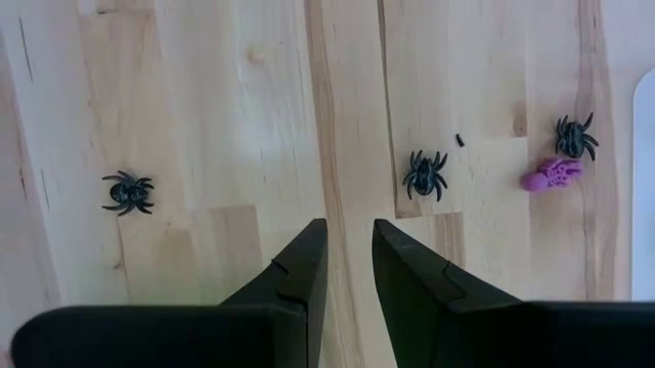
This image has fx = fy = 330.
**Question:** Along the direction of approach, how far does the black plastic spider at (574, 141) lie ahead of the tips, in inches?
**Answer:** about 4.1 inches

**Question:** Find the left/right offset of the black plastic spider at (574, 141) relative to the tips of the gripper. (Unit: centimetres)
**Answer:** 14.5 centimetres right

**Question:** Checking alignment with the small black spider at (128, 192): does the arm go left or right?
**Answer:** left

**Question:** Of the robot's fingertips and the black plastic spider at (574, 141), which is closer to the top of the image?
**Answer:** the black plastic spider at (574, 141)

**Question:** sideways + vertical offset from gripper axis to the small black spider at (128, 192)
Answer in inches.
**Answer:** 5.1 inches left, then 0.9 inches down

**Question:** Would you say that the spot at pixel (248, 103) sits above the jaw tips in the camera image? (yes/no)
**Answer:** yes

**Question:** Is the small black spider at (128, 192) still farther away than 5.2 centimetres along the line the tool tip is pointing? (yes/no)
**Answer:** yes

